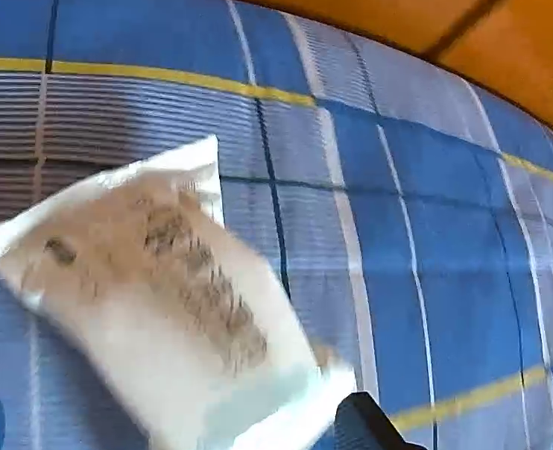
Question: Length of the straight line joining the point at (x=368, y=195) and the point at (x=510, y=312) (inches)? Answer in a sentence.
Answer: As the crow flies, the point at (x=368, y=195) to the point at (x=510, y=312) is 5.1 in.

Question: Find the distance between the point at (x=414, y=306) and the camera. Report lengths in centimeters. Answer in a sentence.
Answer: The range from the camera to the point at (x=414, y=306) is 21.7 cm.

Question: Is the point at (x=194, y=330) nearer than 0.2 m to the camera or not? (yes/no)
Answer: yes

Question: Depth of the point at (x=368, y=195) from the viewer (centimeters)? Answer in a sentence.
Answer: In this image, the depth of the point at (x=368, y=195) is roughly 22.6 cm.

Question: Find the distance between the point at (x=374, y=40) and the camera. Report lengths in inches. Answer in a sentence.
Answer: Looking through the camera, the point at (x=374, y=40) is about 12.6 in away.

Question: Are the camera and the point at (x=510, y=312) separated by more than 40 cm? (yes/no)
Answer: no

